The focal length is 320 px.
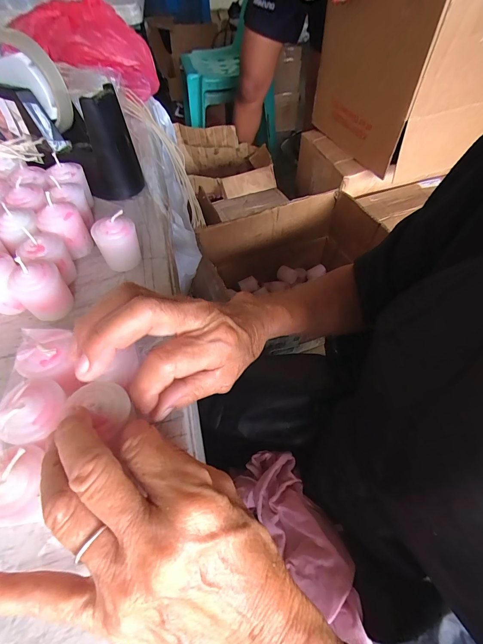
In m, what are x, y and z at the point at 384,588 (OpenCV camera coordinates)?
(0.127, 0.236, 0.281)

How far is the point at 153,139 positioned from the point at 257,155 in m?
0.884

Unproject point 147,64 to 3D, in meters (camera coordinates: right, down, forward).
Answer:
(-0.160, -0.437, 0.539)

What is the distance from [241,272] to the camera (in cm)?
76.6

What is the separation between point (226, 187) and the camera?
111.5 cm

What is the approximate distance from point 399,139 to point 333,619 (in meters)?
0.950

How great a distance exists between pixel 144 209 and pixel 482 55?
2.921ft

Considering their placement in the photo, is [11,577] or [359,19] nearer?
[11,577]

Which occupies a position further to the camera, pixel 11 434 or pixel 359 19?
pixel 359 19

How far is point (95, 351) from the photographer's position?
16.2 centimetres

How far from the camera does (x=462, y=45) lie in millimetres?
687

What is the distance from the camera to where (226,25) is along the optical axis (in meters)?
1.508

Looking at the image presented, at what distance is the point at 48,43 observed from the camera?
1.648 ft

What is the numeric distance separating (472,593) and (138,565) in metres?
0.169

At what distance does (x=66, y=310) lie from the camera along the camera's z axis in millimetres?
274

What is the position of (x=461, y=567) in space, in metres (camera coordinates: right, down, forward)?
(0.113, 0.126, 0.163)

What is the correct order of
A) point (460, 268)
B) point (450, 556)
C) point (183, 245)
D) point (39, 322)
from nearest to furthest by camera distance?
point (450, 556) < point (460, 268) < point (39, 322) < point (183, 245)

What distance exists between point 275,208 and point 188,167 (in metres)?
0.918

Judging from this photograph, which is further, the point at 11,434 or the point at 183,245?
the point at 183,245

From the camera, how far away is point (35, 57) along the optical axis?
0.310 meters

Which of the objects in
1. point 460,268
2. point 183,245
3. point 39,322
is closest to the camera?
point 460,268

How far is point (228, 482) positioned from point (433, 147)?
41.18 inches

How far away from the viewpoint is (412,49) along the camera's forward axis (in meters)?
0.749
